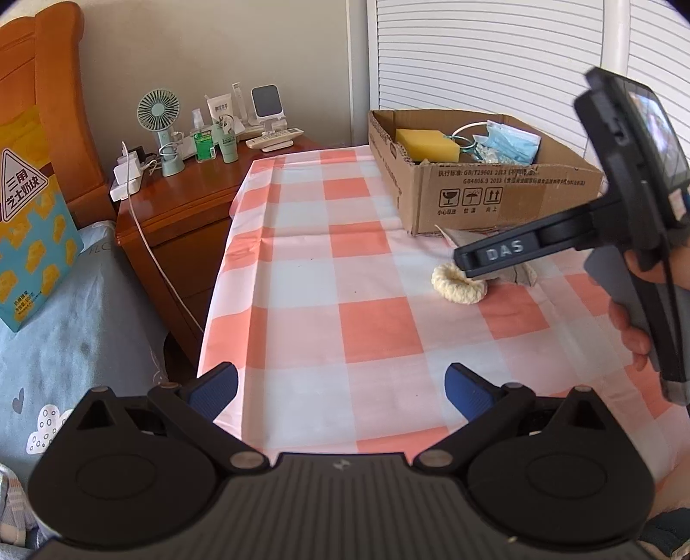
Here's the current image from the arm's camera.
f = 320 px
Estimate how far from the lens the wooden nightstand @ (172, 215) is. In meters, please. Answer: 0.51 meters.
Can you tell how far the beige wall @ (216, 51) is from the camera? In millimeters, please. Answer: 655 millimeters.
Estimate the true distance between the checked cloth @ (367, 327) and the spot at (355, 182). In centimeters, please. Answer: 24 centimeters.
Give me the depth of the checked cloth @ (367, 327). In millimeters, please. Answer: 233 millimeters.
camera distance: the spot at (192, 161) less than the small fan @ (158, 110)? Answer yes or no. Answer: No.
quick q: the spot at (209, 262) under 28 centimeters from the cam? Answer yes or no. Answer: No.
